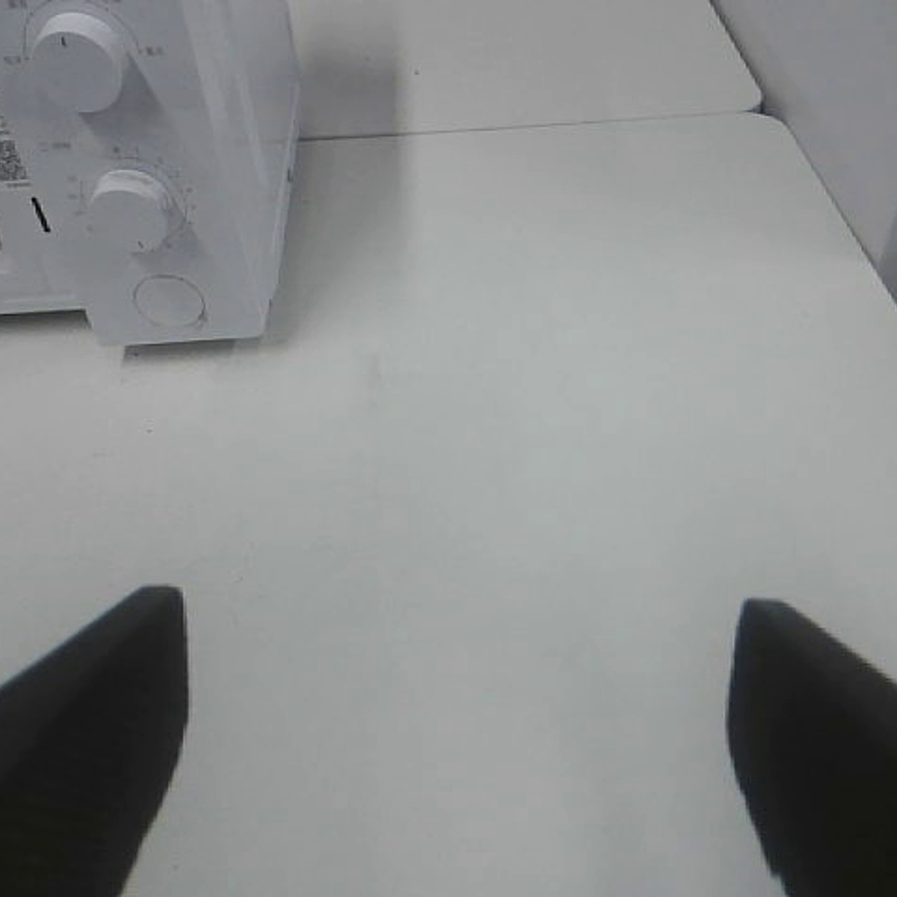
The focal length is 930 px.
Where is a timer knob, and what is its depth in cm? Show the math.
Pixel: (133, 213)
Edge pixels: (118, 243), (151, 176)
Size in pixels = √((151 − 118)² + (243 − 176)²) = 75 px
Real size ≈ 3.6 cm
Distance from the camera = focal length × real size ÷ size in pixels = 930 × 3.6 ÷ 75 = 44.6 cm
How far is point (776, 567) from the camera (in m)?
0.421
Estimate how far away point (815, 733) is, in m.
0.112
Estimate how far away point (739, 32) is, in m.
0.763
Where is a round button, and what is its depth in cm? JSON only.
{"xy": [79, 55], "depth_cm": 38.3}
